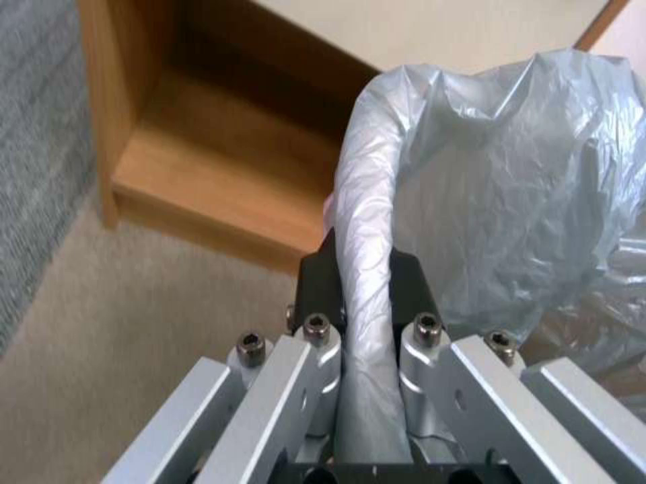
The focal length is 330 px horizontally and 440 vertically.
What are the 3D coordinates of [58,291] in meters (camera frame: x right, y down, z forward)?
(-0.285, 0.042, 0.352)

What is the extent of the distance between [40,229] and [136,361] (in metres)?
0.17

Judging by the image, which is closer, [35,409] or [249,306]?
[35,409]

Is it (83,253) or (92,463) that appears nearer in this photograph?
(92,463)

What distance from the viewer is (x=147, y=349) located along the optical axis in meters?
0.36

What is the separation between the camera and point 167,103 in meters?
0.44

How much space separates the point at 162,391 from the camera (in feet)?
1.14

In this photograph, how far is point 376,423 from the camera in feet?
0.30

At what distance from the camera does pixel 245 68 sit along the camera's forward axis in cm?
54.8

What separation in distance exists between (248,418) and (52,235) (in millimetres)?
428

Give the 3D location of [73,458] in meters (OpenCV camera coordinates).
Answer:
(-0.225, 0.149, 0.294)

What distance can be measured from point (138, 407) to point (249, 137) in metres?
0.29

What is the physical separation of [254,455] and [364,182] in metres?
0.08

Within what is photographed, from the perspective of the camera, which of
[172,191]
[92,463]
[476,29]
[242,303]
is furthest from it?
[242,303]

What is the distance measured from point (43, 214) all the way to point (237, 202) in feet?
0.73

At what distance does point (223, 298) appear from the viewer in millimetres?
423

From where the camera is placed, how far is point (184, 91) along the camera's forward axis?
466 millimetres

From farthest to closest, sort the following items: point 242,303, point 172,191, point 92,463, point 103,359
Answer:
point 242,303 > point 172,191 > point 103,359 > point 92,463

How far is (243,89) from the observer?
52.2 centimetres

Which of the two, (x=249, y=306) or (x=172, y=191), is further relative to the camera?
(x=249, y=306)

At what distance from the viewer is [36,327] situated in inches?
13.02

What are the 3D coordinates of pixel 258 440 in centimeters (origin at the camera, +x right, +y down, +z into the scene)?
(-1.2, 2.9, 6.3)

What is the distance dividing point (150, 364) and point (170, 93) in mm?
274
